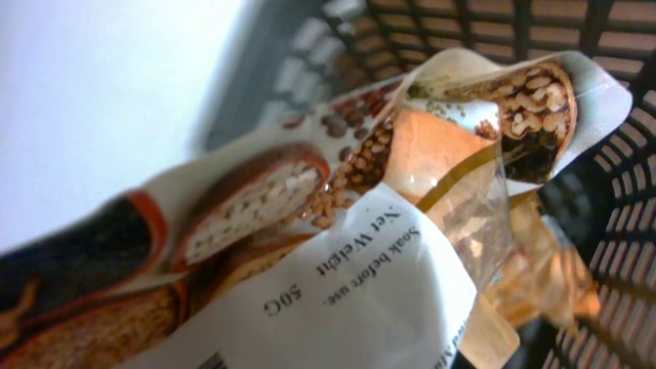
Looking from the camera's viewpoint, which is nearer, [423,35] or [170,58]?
[423,35]

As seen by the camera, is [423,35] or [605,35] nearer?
[605,35]

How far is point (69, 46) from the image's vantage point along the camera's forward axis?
279mm

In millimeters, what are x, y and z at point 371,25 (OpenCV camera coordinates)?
(35, -133, 275)

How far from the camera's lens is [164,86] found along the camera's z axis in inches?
12.63

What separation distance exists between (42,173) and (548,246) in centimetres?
42.8

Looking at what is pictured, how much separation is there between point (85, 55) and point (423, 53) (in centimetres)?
29.4

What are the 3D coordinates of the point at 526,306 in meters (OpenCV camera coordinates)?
(0.156, 0.096, 0.262)

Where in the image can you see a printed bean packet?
[338,256]

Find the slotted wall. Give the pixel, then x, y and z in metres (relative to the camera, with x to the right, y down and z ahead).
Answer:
(616, 185), at (0.248, 0.000, 0.284)

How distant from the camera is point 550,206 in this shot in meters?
0.320

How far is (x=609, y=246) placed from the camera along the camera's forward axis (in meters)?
0.270

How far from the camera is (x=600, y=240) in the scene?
0.286 metres

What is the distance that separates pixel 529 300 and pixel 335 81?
0.246 meters

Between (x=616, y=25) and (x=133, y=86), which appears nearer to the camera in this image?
(x=616, y=25)

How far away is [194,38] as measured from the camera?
0.319m

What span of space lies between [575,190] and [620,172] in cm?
3.7

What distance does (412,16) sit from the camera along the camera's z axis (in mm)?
253

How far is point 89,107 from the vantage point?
297mm
